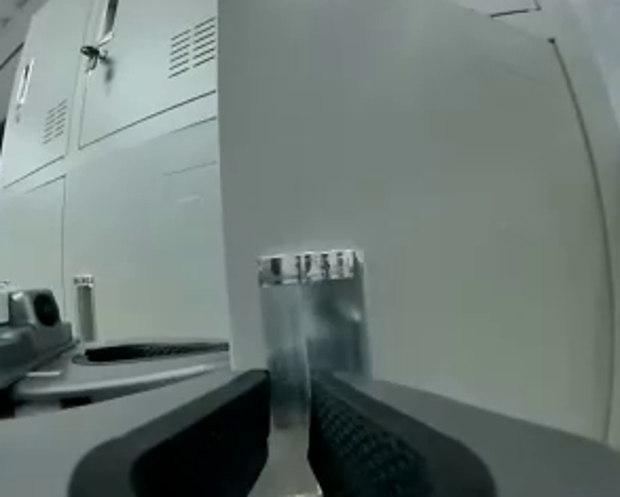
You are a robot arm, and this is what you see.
Which is further into the scene, the surface at (199, 75) or the surface at (456, 424)? Tell me briefly. The farther one is the surface at (199, 75).
Need depth of the surface at (81, 248) from the camera. Report lengths in meters. Tell me briefly. About 0.347 meters.
How far off is the surface at (115, 142) from whoever took this picture? Report lengths in meters. Tell me briefly. That's 0.331 meters.
Give the depth of the surface at (83, 373) relative to the camera. Report lengths in meters. Tell me briefly. Maybe 0.117 meters.
In three-dimensional space, how far apart are the surface at (456, 424) and the surface at (70, 32)? Report lengths in meters. Tell me briefly. I'd say 0.696 meters.
Tell me if the surface at (9, 256) is beyond 0.26 meters from the camera. Reply YES or NO. YES
Range to the surface at (70, 32)? Report lengths in meters. Tell me briefly. Roughly 0.396 meters from the viewpoint.
Tell me the distance between the surface at (199, 75) and the surface at (81, 248). Report lengths in meters. Tell me briefly. The distance is about 0.259 meters.
